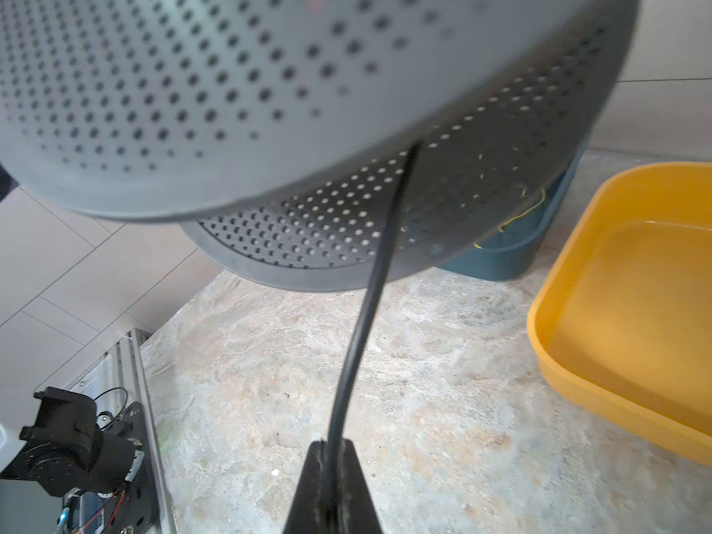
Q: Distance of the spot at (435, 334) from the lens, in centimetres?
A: Approximately 36.5 cm
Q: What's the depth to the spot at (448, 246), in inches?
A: Approximately 3.7 in
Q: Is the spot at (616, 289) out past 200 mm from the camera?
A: Yes
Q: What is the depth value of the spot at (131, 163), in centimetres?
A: Approximately 5.1 cm
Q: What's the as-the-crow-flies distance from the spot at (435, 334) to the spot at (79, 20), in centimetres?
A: Approximately 36.1 cm
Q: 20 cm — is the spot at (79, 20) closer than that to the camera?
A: Yes
